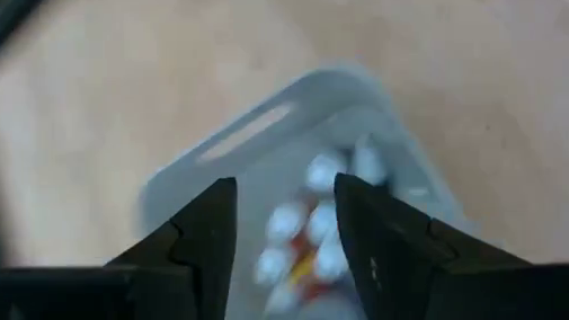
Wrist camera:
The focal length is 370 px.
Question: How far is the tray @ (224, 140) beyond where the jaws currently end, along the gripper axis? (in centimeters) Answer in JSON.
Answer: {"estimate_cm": 13.0}

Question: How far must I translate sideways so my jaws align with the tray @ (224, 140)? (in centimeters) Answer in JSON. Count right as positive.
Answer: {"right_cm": -2.7}

